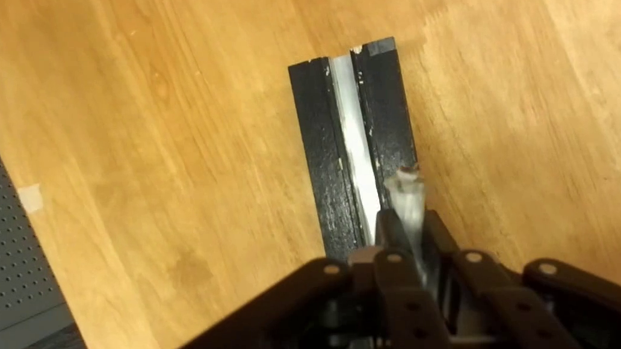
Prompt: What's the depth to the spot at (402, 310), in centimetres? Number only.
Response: 9.4

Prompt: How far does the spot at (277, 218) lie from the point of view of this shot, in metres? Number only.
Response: 0.350

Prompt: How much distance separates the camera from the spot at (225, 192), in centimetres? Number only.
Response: 36.0

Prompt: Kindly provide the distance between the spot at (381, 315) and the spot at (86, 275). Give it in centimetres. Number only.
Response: 37.7

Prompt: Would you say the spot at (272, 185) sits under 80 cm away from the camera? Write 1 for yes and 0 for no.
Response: 1

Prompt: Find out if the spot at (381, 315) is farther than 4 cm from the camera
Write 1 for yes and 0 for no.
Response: 1

